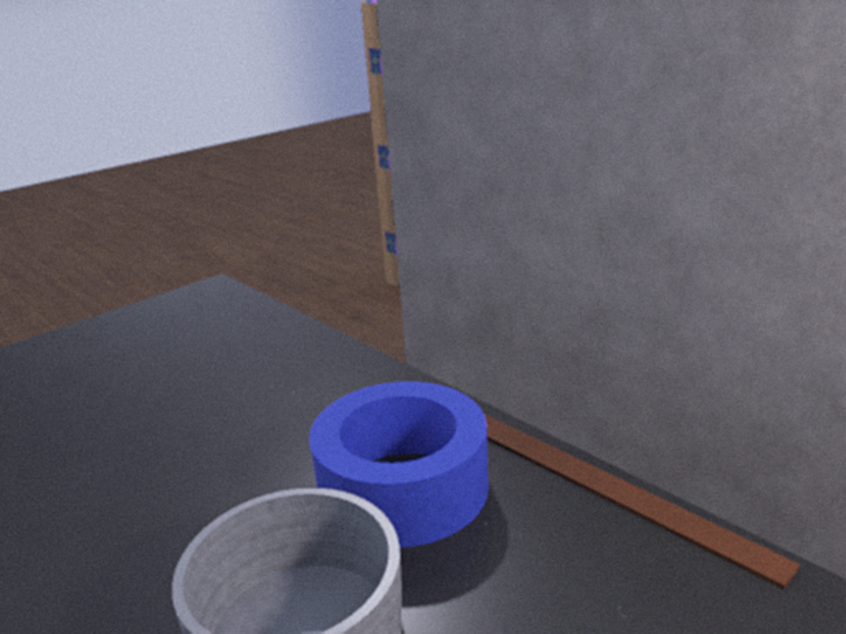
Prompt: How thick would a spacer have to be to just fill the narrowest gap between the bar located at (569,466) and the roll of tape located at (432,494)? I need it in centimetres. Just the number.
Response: 2.0

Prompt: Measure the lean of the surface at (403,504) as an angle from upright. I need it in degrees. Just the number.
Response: 0

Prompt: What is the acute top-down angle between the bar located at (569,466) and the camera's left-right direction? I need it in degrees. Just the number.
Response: 46

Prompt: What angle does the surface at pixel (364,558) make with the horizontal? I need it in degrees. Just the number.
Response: 86

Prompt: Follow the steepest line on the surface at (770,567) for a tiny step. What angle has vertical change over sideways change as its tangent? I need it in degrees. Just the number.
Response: 1

